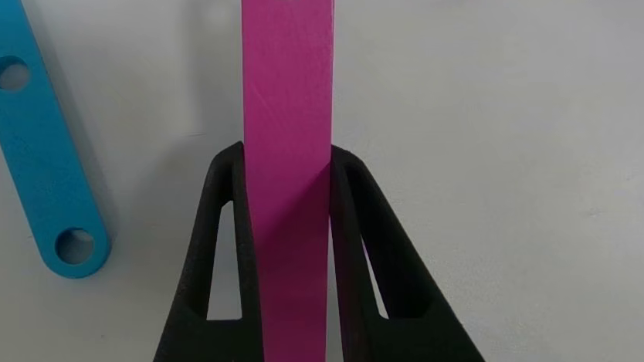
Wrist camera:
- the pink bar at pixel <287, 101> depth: 11 centimeters
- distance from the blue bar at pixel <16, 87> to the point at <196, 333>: 10 centimeters
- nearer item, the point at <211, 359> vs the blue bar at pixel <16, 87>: The point at <211, 359>
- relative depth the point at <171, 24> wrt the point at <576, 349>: -2 centimeters
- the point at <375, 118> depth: 16 centimeters
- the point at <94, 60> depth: 14 centimeters
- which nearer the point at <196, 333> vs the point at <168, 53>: The point at <196, 333>
